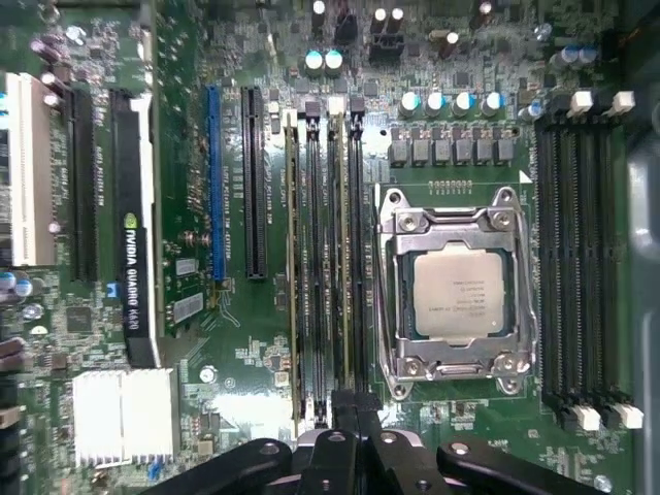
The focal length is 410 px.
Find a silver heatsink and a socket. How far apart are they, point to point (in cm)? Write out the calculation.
Silver heatsink: at (121, 413), depth ≈ 18.6 cm
Socket: at (460, 294), depth ≈ 19.4 cm
Offset across the image ≈ 16.7 cm
Depth offset = 19.4 - 18.6 = 0.8 cm
Total distance = √(offset across the image² + depth offset²) = √(16.7² + 0.8²) = 16.7 cm
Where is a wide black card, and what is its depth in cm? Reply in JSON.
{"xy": [134, 226], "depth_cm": 12.8}
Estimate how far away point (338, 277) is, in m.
0.198
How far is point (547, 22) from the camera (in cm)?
20.3
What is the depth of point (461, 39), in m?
0.201
